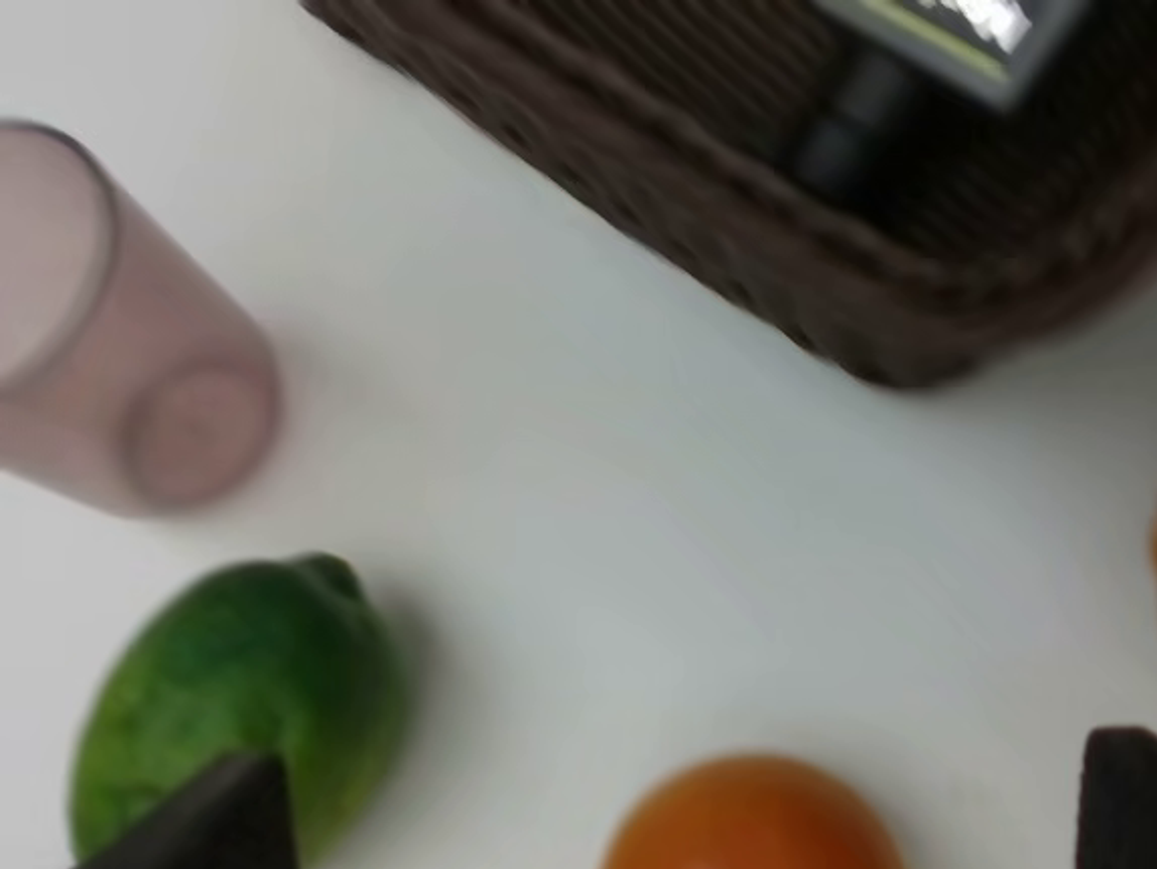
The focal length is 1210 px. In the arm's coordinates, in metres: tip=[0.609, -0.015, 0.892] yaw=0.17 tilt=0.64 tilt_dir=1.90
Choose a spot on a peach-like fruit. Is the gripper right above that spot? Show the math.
Peach-like fruit: pixel (752, 865)
Spot straight below the gripper: (747, 793)
Gap right in the image ≈ 0.001 m
Gap up in the image ≈ -0.014 m
Image right, in the arm's axes = (cos(yaw), sin(yaw)) = (cos(0.17), sin(0.17)) = (0.986, 0.169)
Image up, in the arm's axes = (-sin(yaw), cos(yaw)) = (-0.169, 0.986)
Move = gap right * image right + gap up * image up = 0.001 * (0.986, 0.169) + (-0.014) * (-0.169, 0.986) = (0.003, -0.014) m
Target = tip + move = (0.609, -0.015) + (0.003, -0.014) = (0.612, -0.029) m
Length of the move = sqrt(0.003^2 + (-0.014)^2) = 0.014 m
Lined up (within 0.02 m)? 0.014 < 0.02, so yes
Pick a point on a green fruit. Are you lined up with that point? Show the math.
Green fruit: pixel (222, 698)
Spot straight below the gripper: (747, 793)
Gap right in the image ≈ -0.110 m
Gap up in the image ≈ 0.021 m
Image right, in the arm's axes = (cos(yaw), sin(yaw)) = (cos(0.17), sin(0.17)) = (0.986, 0.169)
Image up, in the arm's axes = (-sin(yaw), cos(yaw)) = (-0.169, 0.986)
Move = gap right * image right + gap up * image up = -0.110 * (0.986, 0.169) + 0.021 * (-0.169, 0.986) = (-0.112, 0.002) m
Target = tip + move = (0.609, -0.015) + (-0.112, 0.002) = (0.497, -0.013) m
Length of the move = sqrt((-0.112)^2 + 0.002^2) = 0.112 m
Lined up (within 0.02 m)? 0.112 >= 0.02, so no
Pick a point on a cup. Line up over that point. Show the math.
Cup: pixel (101, 321)
Spot straight below the gripper: (747, 793)
Gap right in the image ≈ -0.137 m
Gap up in the image ≈ 0.102 m
Image right, in the arm's axes = (cos(yaw), sin(yaw)) = (cos(0.17), sin(0.17)) = (0.986, 0.169)
Image up, in the arm's axes = (-sin(yaw), cos(yaw)) = (-0.169, 0.986)
Move = gap right * image right + gap up * image up = -0.137 * (0.986, 0.169) + 0.102 * (-0.169, 0.986) = (-0.152, 0.077) m
Target = tip + move = (0.609, -0.015) + (-0.152, 0.077) = (0.457, 0.062) m
Length of the move = sqrt((-0.152)^2 + 0.077^2) = 0.170 m
Lined up to begin with (within 0.02 m)? 0.170 >= 0.02, so no
